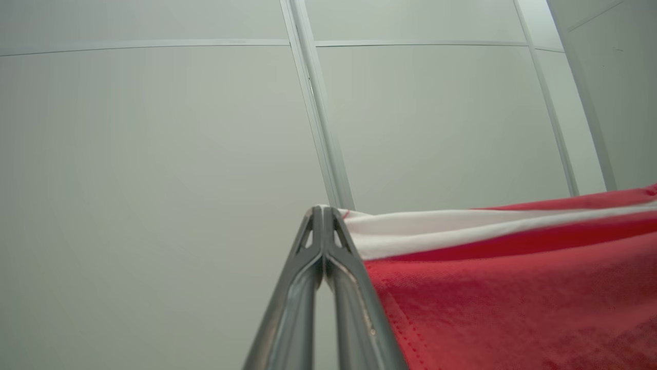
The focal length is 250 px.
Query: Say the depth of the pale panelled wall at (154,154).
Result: Approximately 53.8 cm.
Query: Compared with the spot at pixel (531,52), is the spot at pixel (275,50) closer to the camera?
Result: Yes.
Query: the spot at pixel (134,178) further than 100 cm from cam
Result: No.
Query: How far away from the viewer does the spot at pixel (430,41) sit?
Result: Approximately 81.3 cm.
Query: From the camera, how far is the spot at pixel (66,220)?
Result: Approximately 47.1 cm.
